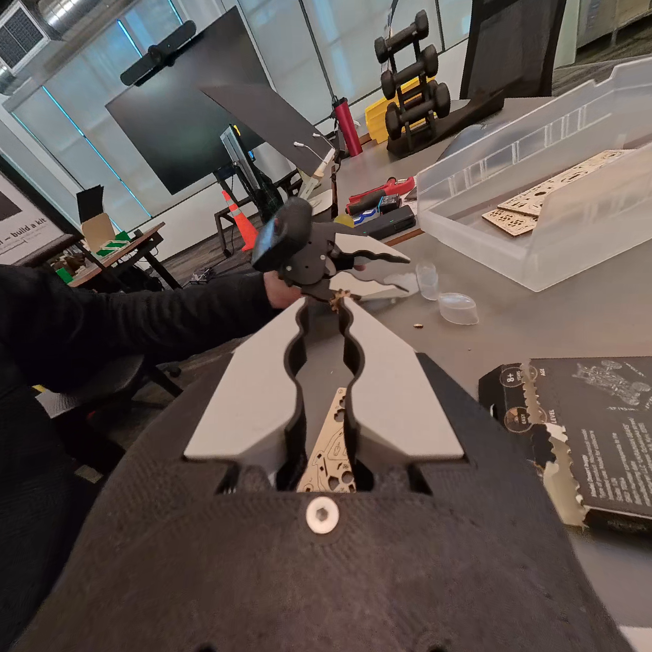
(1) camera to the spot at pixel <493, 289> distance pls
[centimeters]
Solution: Somewhere near 29.9 cm.
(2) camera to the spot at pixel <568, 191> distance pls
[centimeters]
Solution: Somewhere near 20.3 cm.
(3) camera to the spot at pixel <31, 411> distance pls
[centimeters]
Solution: Somewhere near 28.2 cm.
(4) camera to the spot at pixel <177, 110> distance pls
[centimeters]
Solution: Somewhere near 286.3 cm.
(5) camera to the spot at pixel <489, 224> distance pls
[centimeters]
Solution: Somewhere near 39.3 cm.
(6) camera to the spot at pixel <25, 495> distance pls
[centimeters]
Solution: Somewhere near 24.6 cm.
